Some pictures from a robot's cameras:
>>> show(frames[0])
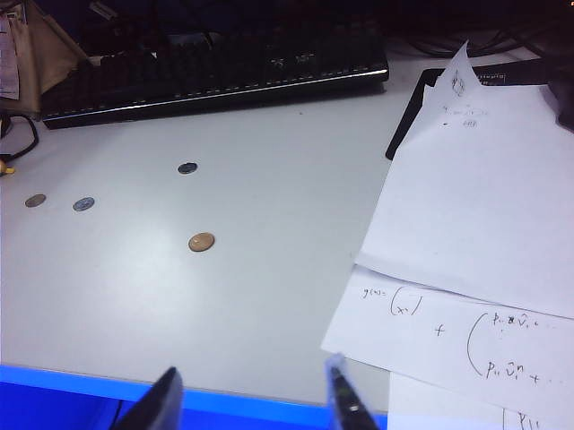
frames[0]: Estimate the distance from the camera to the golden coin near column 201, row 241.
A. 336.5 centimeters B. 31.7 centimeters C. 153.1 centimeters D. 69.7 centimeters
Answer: B
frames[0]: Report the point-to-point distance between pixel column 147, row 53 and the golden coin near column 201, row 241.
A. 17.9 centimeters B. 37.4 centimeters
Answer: B
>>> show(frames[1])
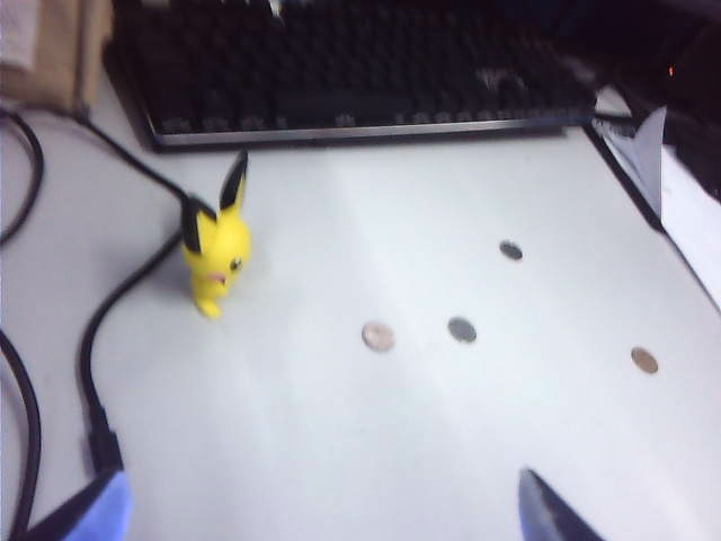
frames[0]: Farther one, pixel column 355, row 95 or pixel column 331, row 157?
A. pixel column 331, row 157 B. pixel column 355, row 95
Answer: B
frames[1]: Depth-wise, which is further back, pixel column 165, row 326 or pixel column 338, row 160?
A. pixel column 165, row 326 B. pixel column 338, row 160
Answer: B
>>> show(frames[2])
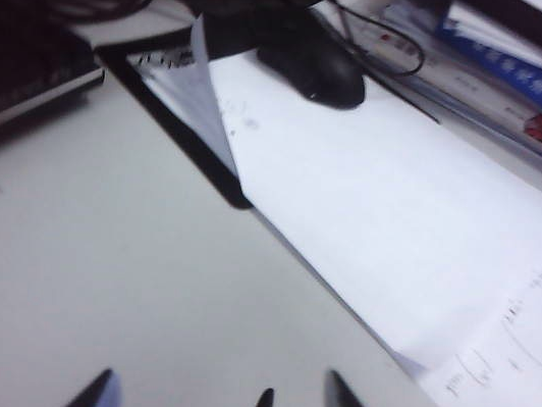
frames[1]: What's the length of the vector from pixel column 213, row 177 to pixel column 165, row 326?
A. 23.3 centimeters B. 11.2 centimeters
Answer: B
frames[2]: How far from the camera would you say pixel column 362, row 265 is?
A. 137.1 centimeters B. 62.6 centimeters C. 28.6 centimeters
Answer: C
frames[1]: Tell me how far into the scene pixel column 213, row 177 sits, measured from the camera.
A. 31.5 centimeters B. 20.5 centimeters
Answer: A
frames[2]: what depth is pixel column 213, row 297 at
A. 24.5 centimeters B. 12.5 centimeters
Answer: A
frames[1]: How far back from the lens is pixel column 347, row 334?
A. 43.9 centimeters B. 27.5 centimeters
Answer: B
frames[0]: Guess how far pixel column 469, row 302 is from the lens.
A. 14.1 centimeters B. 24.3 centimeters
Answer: B
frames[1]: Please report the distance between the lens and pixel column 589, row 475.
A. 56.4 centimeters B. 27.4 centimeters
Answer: B
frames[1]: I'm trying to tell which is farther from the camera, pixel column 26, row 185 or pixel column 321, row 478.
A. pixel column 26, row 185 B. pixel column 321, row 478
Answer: A
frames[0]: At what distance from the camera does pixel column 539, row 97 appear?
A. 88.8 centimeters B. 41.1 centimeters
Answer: B
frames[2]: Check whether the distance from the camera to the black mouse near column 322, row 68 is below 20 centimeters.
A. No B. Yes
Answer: A
